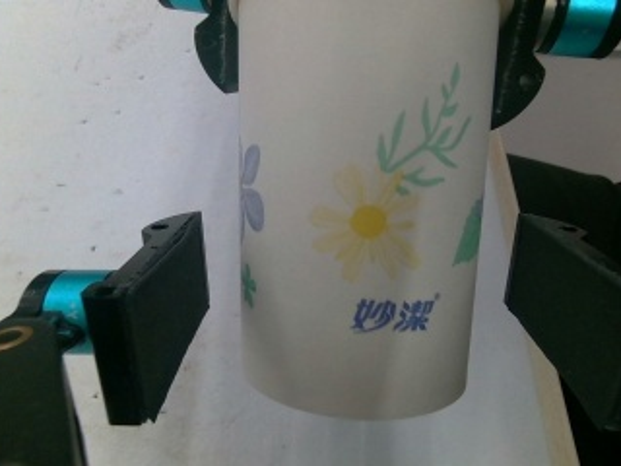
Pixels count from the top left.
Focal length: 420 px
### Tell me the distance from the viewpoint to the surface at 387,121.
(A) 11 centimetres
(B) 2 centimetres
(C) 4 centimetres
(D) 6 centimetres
D

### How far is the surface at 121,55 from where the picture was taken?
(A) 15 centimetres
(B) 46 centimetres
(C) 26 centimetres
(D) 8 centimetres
C

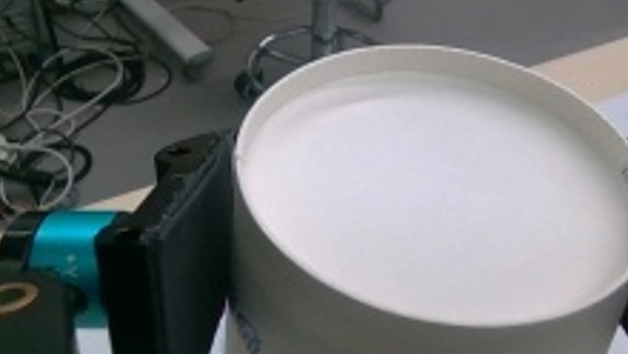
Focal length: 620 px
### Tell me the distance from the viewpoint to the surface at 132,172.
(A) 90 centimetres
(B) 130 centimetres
B

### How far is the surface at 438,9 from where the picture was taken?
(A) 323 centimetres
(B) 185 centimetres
B

